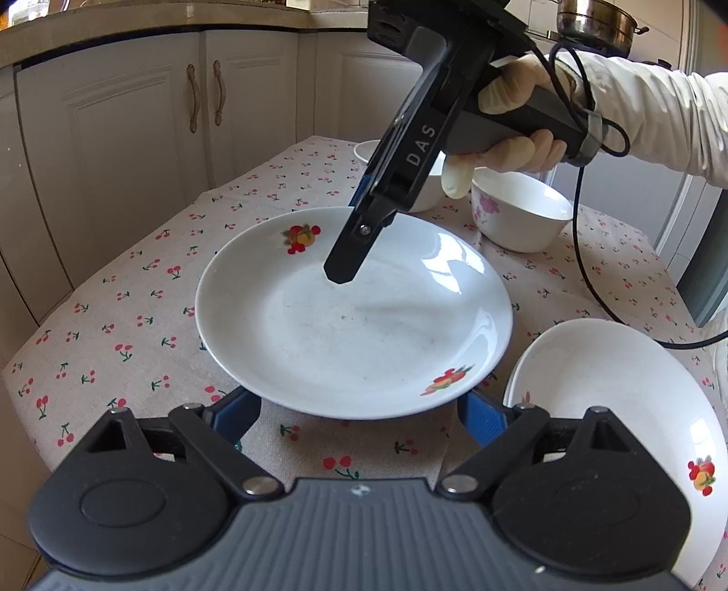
Prompt: What distance separates the spot at column 203, row 233 from the camera?
a) 61 mm
b) 288 mm
c) 132 mm
Response: b)

Prompt: What distance separates the spot at column 355, row 56 from the camera?
a) 713 mm
b) 157 mm
c) 1519 mm
d) 335 mm
Response: a)

Prompt: What distance separates the spot at column 431, row 358 from the camera?
a) 59 mm
b) 101 mm
c) 173 mm
d) 34 mm
Response: c)

Prompt: What distance separates the spot at column 479, row 357 from the camera?
a) 159 mm
b) 346 mm
c) 73 mm
Response: a)

